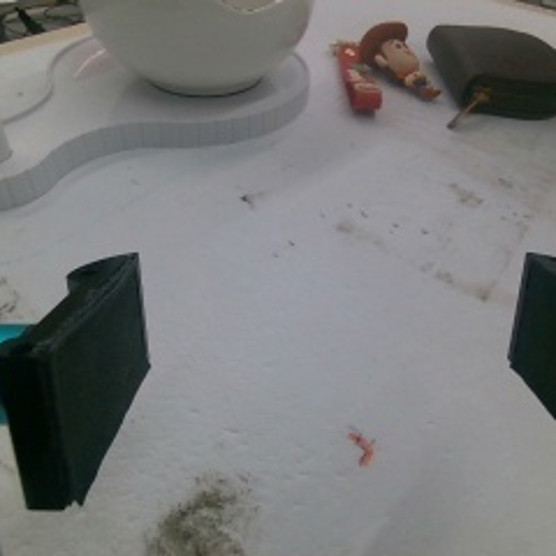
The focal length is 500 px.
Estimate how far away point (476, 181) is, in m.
0.281
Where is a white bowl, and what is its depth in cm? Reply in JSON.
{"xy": [200, 45], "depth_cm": 25.9}
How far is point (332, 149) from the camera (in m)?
0.296
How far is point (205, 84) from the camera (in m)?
0.285
